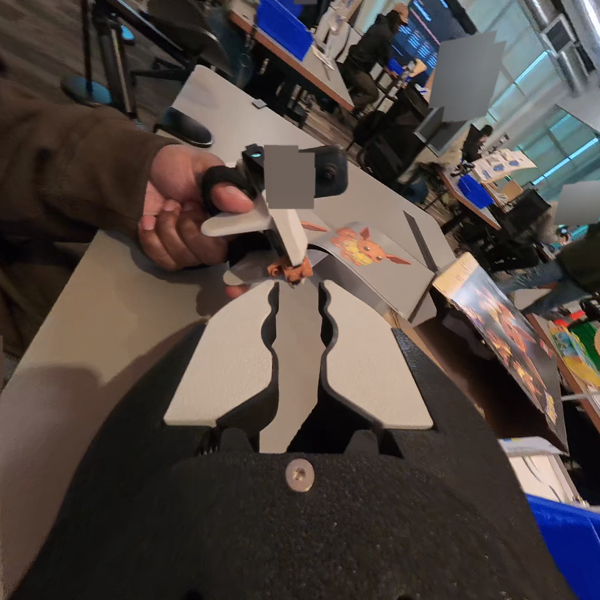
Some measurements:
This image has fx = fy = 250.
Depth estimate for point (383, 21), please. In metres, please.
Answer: Point (383, 21) sits about 3.04m away.
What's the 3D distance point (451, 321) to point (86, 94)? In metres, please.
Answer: approx 2.05m
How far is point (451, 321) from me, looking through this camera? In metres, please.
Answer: It's about 0.47m away.
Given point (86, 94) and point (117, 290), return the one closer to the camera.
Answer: Point (117, 290) is nearer.
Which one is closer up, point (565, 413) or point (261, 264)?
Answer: Point (261, 264) is closer to the camera.
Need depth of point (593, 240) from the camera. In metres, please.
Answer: Close to 1.90m.
